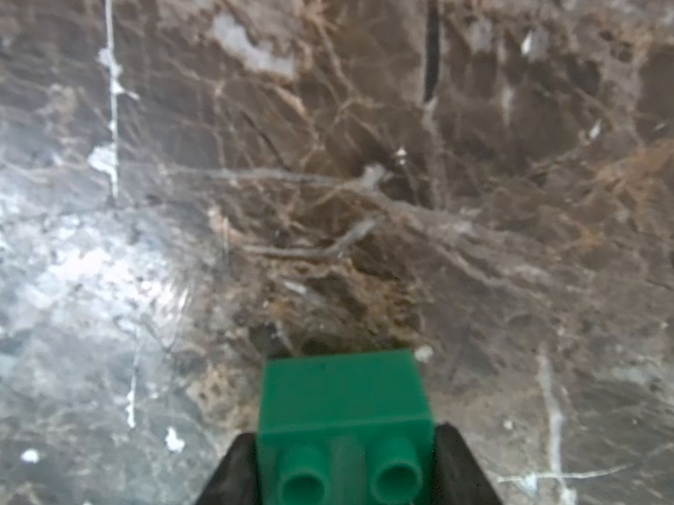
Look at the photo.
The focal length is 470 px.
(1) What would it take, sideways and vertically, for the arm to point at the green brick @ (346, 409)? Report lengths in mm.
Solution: Left: 1 mm / up: 16 mm
